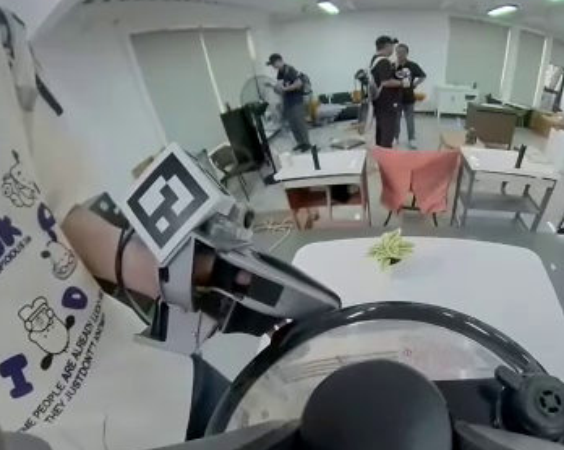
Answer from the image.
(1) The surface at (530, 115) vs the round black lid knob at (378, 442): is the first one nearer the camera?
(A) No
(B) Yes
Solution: (A) No
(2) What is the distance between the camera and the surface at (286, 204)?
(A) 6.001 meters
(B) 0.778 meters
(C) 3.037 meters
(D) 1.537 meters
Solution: (C) 3.037 meters
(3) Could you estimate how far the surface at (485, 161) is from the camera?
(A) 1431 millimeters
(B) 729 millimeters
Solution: (A) 1431 millimeters
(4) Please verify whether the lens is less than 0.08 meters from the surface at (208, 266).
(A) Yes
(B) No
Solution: (B) No
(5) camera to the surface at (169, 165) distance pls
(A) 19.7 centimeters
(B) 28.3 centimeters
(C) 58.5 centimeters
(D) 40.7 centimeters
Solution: (A) 19.7 centimeters
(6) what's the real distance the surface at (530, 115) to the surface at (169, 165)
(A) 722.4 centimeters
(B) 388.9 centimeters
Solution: (A) 722.4 centimeters
